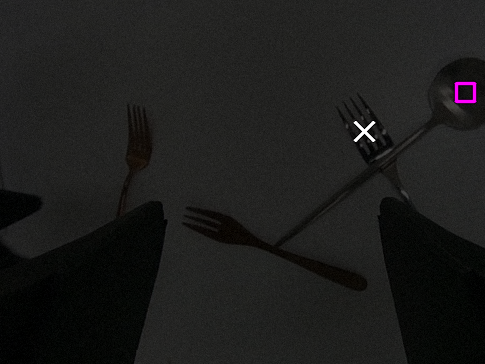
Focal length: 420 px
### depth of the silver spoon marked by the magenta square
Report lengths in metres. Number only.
0.293

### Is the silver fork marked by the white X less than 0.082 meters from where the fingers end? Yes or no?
No.

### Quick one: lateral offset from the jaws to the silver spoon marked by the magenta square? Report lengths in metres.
right: 0.131

